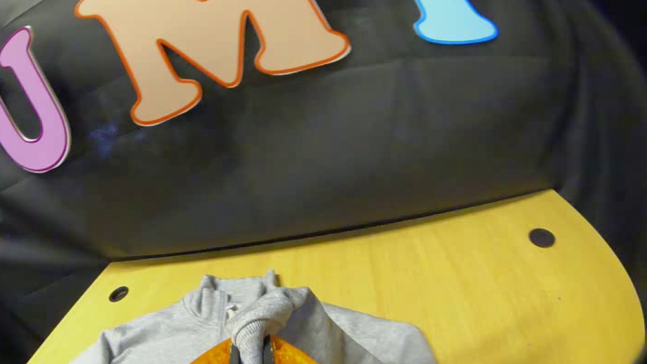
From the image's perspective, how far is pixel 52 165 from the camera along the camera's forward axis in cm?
40.4

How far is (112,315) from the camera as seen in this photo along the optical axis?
0.415 metres

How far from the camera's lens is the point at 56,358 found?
0.916ft

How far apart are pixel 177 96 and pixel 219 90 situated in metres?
0.070

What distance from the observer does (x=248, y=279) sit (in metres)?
0.478

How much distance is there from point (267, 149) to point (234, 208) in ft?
0.469

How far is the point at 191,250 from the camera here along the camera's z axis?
1.844 ft

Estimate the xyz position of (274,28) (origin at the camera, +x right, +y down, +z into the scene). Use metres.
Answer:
(-0.057, -0.268, 0.390)

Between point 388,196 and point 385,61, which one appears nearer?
point 385,61

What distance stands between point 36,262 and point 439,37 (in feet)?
3.502

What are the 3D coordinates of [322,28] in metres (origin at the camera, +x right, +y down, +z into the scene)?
(0.016, -0.268, 0.399)

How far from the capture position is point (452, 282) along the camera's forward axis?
395mm

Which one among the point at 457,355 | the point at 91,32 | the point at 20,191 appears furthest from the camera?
the point at 20,191

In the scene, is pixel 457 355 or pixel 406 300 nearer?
pixel 457 355

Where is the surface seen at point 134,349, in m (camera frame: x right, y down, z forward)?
(-0.290, 0.308, 0.325)

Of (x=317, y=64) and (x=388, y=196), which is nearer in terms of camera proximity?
(x=317, y=64)

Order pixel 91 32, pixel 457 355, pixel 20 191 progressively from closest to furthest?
pixel 457 355 → pixel 91 32 → pixel 20 191

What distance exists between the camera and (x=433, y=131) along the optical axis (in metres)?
0.466

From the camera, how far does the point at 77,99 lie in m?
0.364

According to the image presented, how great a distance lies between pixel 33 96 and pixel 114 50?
0.653ft

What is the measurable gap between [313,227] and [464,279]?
0.965ft

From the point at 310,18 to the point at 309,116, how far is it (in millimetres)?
182

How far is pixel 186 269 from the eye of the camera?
0.542 m
